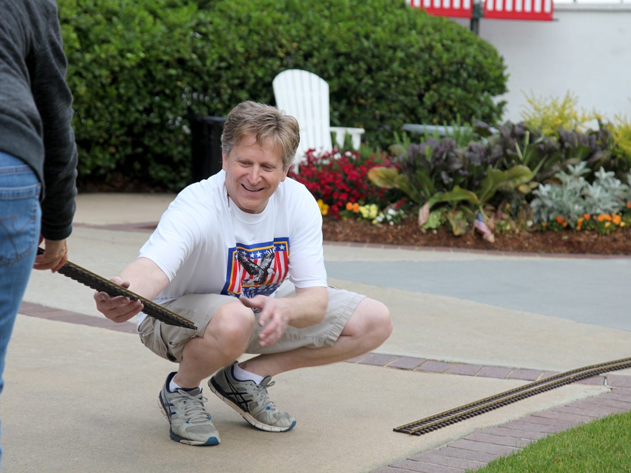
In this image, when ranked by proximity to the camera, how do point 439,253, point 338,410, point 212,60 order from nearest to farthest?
1. point 338,410
2. point 439,253
3. point 212,60

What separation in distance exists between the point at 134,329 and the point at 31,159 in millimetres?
3126

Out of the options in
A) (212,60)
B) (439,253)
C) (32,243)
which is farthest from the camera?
(212,60)

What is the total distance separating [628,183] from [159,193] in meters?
5.66

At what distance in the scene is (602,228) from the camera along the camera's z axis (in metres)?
8.18

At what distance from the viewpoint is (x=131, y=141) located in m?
11.0

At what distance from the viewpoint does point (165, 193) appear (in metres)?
11.4

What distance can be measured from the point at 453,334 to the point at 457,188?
3109 millimetres

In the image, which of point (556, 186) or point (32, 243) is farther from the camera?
point (556, 186)

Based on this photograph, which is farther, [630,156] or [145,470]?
[630,156]

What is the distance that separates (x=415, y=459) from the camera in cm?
317

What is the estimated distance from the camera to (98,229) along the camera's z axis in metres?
8.10

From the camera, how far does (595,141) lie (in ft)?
28.6

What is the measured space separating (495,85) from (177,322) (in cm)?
992

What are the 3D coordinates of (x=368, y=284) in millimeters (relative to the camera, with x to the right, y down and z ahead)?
(363, 327, 6215)

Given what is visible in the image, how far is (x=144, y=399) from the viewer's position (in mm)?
3746

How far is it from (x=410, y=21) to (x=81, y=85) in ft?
14.3

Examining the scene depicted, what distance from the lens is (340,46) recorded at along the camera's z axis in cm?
1086

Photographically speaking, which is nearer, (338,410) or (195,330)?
(195,330)

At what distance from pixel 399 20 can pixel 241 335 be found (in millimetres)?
8822

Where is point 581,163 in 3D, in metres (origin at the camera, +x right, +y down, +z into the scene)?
(2.48, -0.68, 8.42)

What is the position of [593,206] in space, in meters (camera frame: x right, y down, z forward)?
(2.54, -0.27, 8.24)

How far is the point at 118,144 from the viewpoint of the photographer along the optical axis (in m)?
10.7
